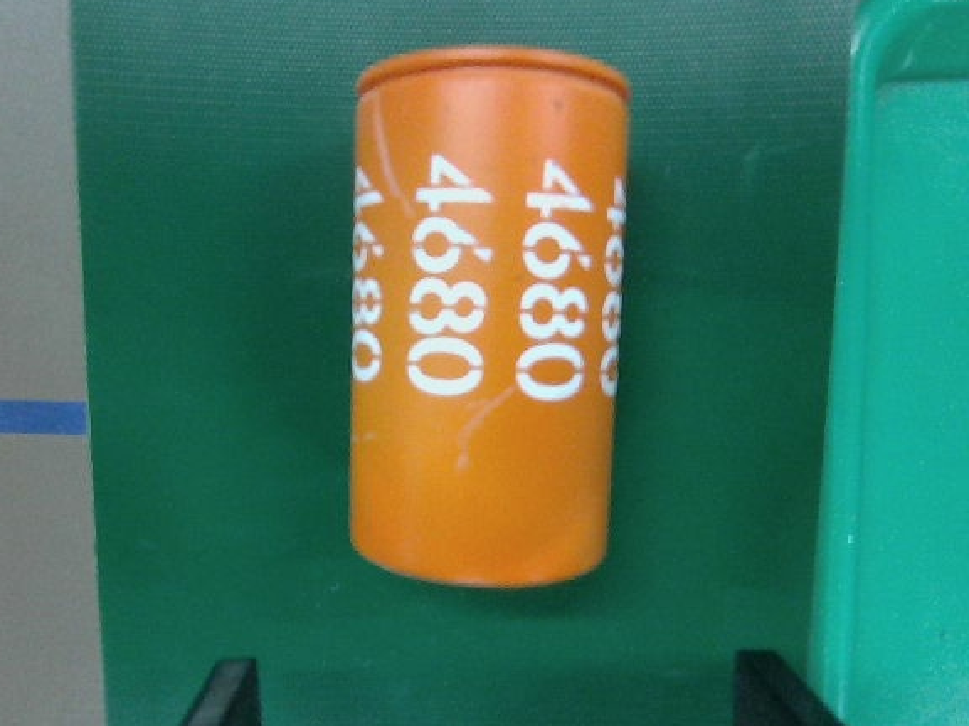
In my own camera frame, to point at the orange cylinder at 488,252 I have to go up.
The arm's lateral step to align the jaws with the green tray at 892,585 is twelve centimetres right.
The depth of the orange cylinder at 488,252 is twelve centimetres.
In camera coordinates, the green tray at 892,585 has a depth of twenty-three centimetres.
